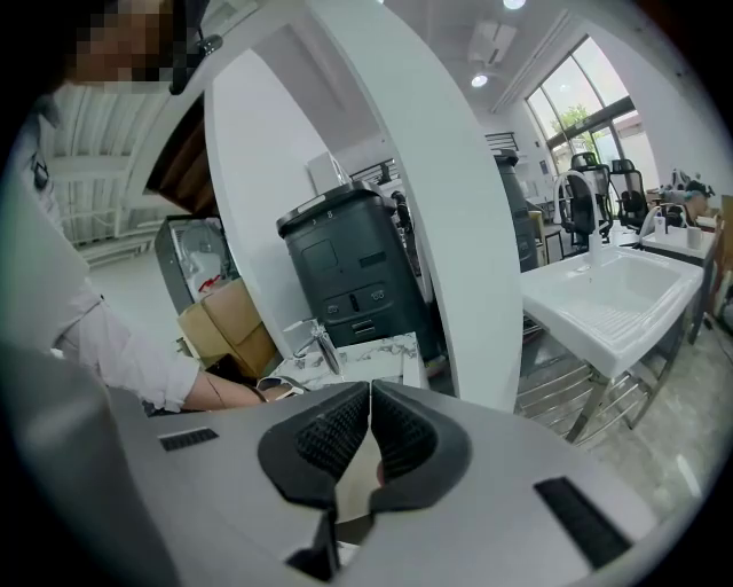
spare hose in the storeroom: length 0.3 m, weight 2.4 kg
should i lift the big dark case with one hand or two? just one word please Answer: two
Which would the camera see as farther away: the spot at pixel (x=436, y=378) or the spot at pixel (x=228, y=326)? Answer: the spot at pixel (x=436, y=378)
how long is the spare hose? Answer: 0.3 m
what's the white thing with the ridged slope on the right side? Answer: a sink
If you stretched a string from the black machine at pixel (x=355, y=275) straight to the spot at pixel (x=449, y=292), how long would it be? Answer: approx. 18.1 inches
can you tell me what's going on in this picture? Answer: a gripper is held in front of a bright room with a wash basin, a big dark plastic case, some chairs by a window and a person reaching in from the left.
